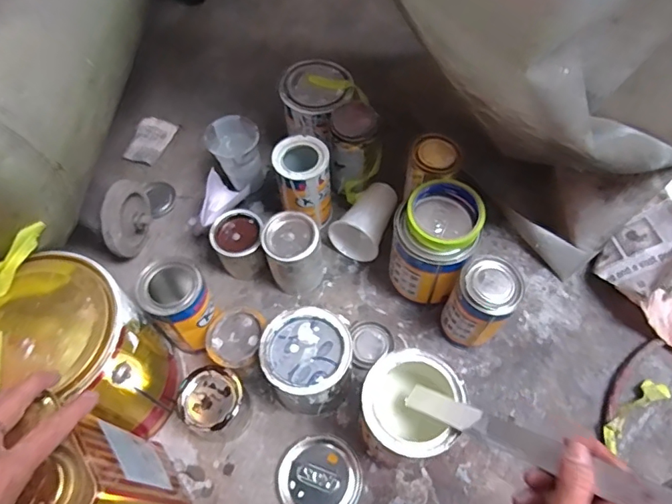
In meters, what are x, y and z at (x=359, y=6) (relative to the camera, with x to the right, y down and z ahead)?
(0.048, -0.497, 0.996)

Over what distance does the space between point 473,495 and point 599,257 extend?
1.238 ft

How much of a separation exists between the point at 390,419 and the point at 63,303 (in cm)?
36.0

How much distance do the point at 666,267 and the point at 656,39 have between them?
0.984 feet

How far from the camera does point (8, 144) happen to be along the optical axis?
418 mm

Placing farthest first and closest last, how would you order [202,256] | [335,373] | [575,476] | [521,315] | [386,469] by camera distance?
[202,256]
[521,315]
[386,469]
[335,373]
[575,476]

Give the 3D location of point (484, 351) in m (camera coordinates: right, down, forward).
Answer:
(0.201, 0.135, 0.656)

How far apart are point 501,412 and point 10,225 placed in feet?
1.898

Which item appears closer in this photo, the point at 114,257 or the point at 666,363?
the point at 666,363

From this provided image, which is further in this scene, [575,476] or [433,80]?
[433,80]

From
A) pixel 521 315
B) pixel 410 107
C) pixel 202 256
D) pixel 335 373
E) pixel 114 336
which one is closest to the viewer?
pixel 114 336

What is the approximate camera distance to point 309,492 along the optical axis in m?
0.580

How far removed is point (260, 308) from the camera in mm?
705

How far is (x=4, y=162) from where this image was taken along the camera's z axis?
1.367 feet

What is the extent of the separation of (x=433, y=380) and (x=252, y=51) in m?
0.707

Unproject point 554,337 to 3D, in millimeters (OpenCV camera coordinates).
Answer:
(302, 118, 666)

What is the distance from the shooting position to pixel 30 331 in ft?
1.535

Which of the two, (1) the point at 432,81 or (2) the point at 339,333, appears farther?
(1) the point at 432,81

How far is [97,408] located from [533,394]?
510 millimetres

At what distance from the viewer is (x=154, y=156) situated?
837 mm

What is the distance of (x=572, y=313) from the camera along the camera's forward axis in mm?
685

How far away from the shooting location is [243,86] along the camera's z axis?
92.6cm

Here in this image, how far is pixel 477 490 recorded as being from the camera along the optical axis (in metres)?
0.573
